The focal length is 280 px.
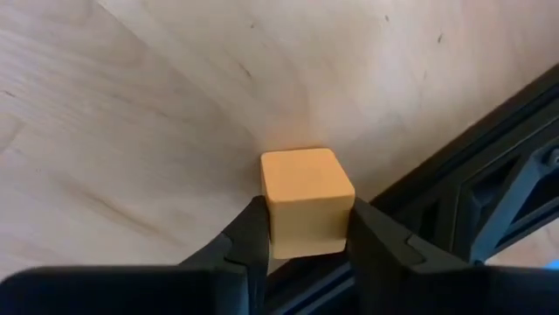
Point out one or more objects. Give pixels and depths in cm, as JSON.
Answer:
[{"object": "black frame rail", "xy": [489, 175], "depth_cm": 11.4}, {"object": "orange cube block", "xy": [307, 201], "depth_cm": 9.0}]

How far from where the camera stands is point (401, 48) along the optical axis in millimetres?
98

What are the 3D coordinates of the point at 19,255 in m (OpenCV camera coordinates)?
(-0.112, 0.041, 0.120)

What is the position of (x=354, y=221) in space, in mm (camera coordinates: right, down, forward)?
(23, 20, 91)

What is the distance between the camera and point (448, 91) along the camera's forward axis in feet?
0.365

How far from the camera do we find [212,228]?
13.0 cm

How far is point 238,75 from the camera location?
9.4 cm

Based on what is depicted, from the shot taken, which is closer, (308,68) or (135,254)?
(308,68)

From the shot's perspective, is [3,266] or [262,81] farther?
[3,266]

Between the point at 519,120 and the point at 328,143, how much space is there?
7.8cm

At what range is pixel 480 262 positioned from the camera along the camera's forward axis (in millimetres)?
108

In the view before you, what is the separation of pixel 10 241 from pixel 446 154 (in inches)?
7.41

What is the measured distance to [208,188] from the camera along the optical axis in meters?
0.117

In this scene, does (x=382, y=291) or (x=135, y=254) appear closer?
(x=382, y=291)

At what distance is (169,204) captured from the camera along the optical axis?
11.8 cm

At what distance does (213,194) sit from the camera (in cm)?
12.0

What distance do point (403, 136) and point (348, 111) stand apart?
0.098 ft

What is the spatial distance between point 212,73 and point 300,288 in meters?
0.114
